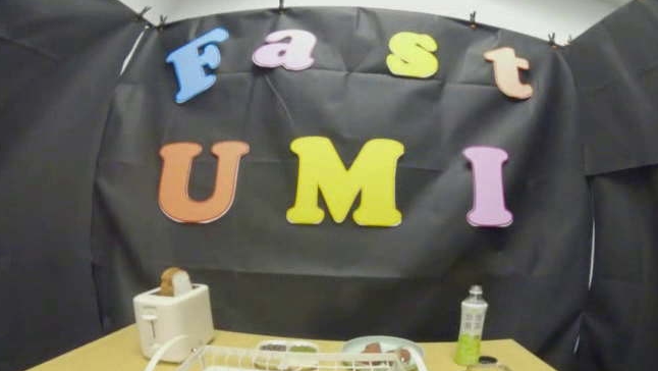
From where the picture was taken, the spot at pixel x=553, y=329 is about 0.82 m away.
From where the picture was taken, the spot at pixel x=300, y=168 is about 1.02 m away.
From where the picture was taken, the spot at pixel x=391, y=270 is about 0.93 m away.
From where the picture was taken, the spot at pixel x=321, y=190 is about 1.01 m away.
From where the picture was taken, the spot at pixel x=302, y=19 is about 1.17 m away.
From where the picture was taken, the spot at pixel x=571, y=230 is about 0.91 m away.
